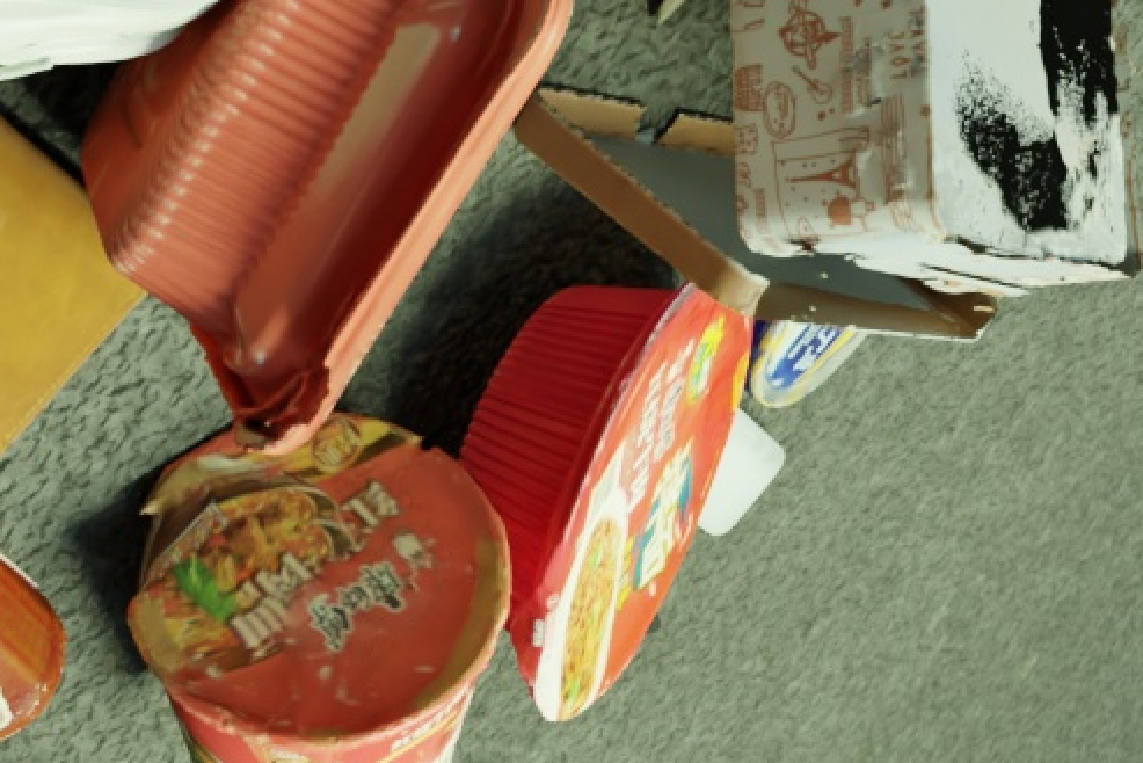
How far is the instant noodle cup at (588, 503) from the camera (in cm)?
85.5
